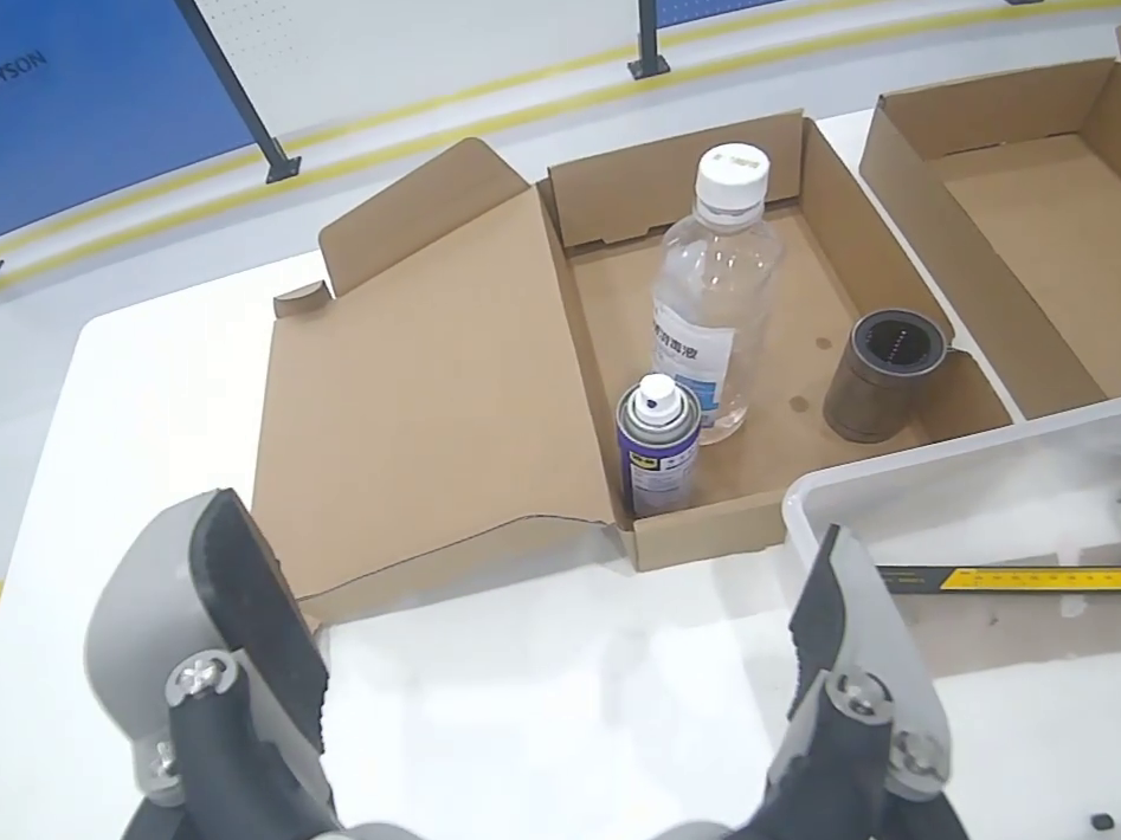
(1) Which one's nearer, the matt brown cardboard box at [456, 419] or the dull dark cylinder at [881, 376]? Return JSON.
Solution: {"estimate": "dull dark cylinder"}
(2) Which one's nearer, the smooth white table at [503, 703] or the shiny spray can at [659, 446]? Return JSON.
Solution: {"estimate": "shiny spray can"}
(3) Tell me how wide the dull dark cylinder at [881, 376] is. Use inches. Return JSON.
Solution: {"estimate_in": 2.2}
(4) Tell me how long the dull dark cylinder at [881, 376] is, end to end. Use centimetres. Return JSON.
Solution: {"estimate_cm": 8.4}
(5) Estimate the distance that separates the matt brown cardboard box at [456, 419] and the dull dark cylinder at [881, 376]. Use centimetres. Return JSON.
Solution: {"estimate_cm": 25.6}
